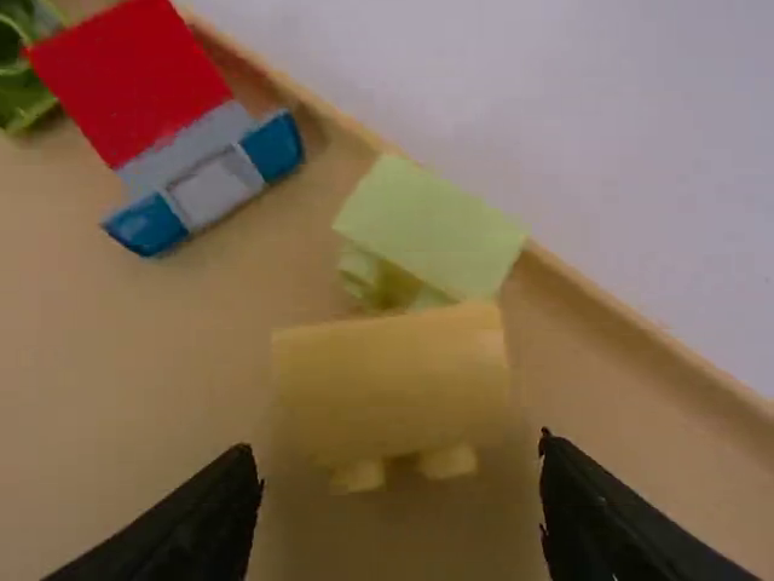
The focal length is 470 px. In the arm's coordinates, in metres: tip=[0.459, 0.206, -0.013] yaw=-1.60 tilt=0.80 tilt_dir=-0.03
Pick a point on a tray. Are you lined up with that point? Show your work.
Tray: at (73, 387)
Spot straight below the gripper: (399, 466)
Offset right in the image ~ -0.076 m
Offset up in the image ~ 0.018 m
Image right, in the arm's axes = (cos(yaw), sin(yaw)) = (cos(-1.60), sin(-1.60)) = (-0.029, -1.000)
Image up, in the arm's axes = (-sin(yaw), cos(yaw)) = (1.000, -0.029)
Move = offset right * image right + offset up * image up = -0.076 * (-0.029, -1.000) + 0.018 * (1.000, -0.029) = (0.020, 0.075) m
Goal = tip + move = (0.459, 0.206) + (0.020, 0.075) = (0.479, 0.281) m
Distance to move = sqrt(0.020**2 + 0.075**2) = 0.078 m
Lined up (within 0.02 m)? 0.078 >= 0.02, so no
